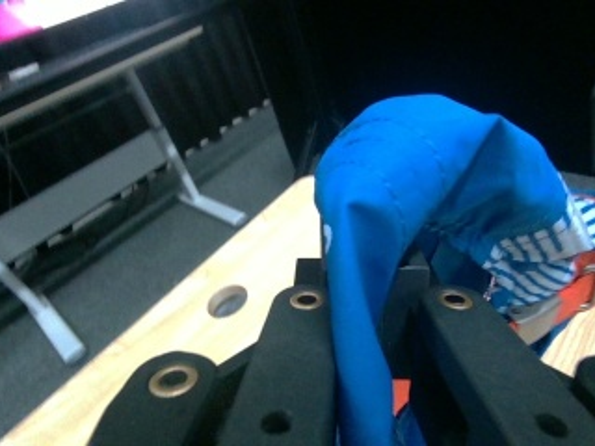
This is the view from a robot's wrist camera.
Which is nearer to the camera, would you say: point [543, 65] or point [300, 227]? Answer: Point [300, 227].
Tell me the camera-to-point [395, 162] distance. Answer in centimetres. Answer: 7.0 cm.
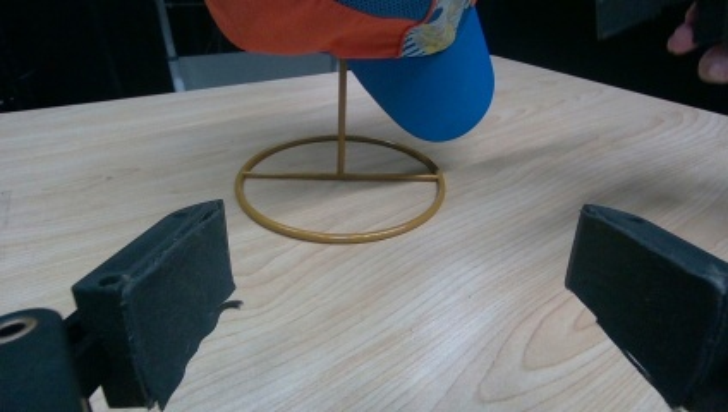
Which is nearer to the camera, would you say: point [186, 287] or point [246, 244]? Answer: Point [186, 287].
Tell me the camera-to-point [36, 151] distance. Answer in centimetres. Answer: 31.8 cm.
